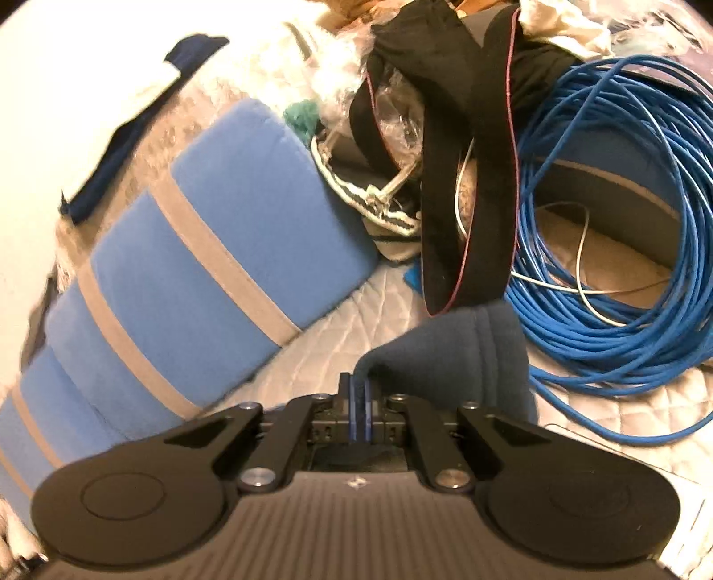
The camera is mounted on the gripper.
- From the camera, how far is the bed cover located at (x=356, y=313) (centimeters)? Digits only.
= 46.6
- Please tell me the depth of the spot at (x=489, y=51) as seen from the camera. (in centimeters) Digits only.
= 26.6
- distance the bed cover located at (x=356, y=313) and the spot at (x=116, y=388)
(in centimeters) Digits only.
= 43.3
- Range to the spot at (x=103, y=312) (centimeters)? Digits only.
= 42.5
